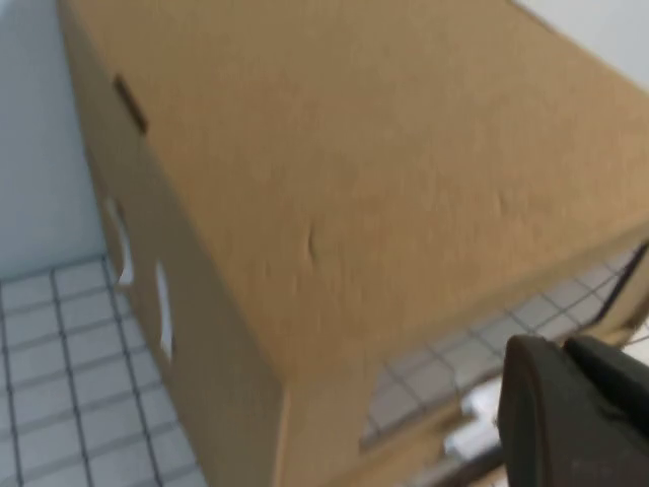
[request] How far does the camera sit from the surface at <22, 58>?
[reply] about 0.427m
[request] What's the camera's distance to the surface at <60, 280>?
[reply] about 0.587m
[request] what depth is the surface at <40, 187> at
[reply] about 0.510m
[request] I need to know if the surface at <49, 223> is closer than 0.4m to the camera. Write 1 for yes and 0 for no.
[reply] 0
